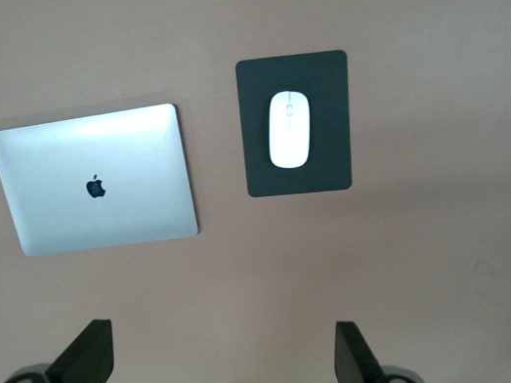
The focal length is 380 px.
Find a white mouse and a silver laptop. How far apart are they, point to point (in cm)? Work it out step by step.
White mouse: at (288, 117), depth: about 54.7 cm
Silver laptop: at (98, 181), depth: about 60.2 cm
Difference in the image plane: about 31.1 cm
Depth difference = 60.2 - 54.7 = 5.5 cm
Total distance = sqrt(difference in the image plane^2 + depth difference^2) = sqrt(31.1^2 + 5.5^2) = 31.6 cm
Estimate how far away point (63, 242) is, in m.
0.633
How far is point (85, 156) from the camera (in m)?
0.594
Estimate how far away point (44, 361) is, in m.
0.700
